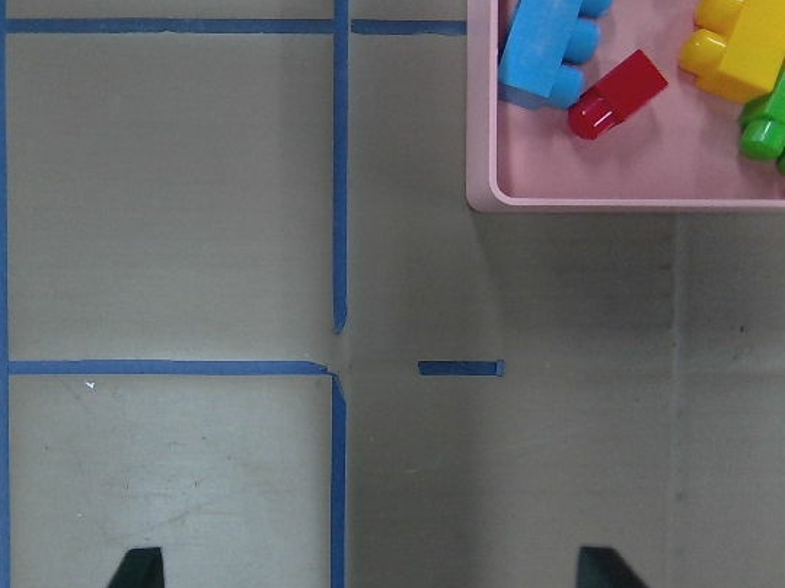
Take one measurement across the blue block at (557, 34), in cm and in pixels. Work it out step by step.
True span ≈ 5.9 cm
Endpoints: (513, 20), (596, 47)
Span in the image = √((596 - 513)² + (47 - 20)²) = 87 px
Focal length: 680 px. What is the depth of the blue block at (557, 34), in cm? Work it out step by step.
Distance = focal length · true span / span in the image = 680 · 5.9 / 87 = 46.1 cm
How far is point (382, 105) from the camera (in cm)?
46.8
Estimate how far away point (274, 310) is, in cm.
47.7
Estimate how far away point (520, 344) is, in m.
0.479
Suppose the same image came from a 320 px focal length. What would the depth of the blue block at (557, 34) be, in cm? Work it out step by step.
Distance = focal length · true span / span in the image = 320 · 5.9 / 87 = 21.7 cm
